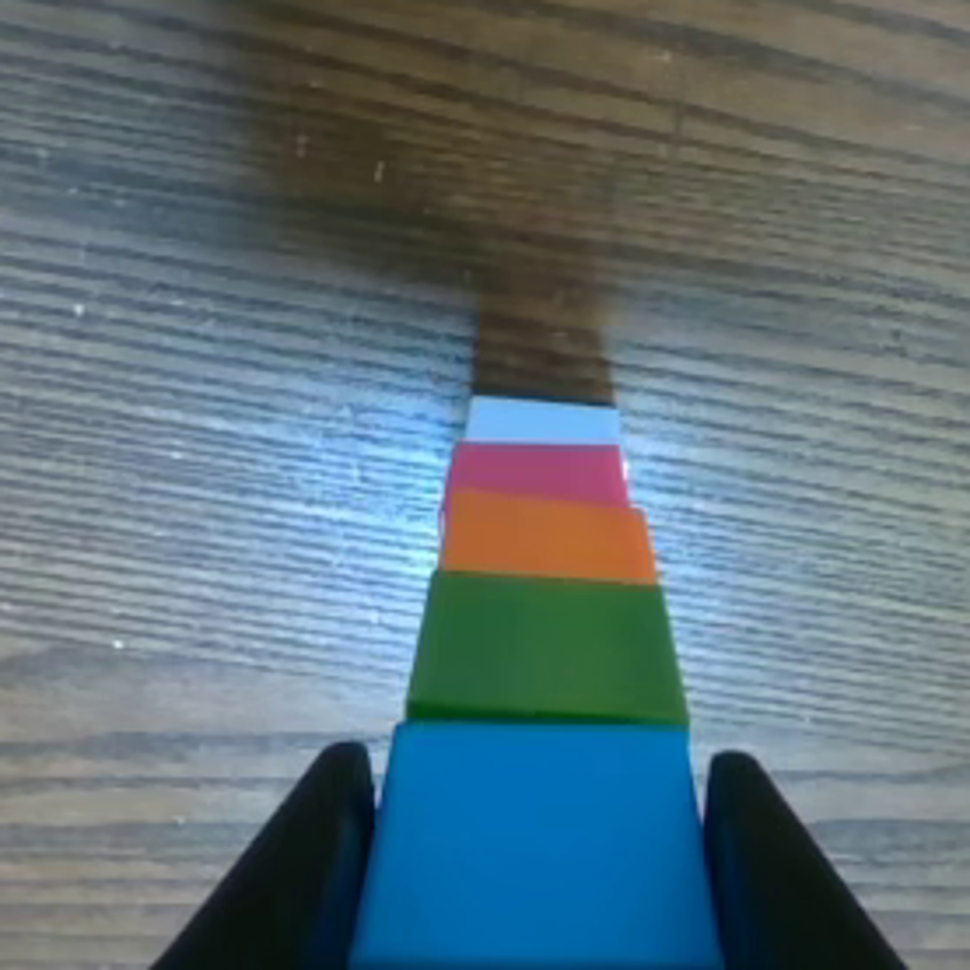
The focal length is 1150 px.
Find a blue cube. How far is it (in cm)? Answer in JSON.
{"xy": [530, 957], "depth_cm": 7.1}
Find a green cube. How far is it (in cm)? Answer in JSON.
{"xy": [541, 646], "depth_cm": 10.8}
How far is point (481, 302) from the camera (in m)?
0.195
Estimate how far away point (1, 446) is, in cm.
20.3
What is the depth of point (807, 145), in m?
0.186
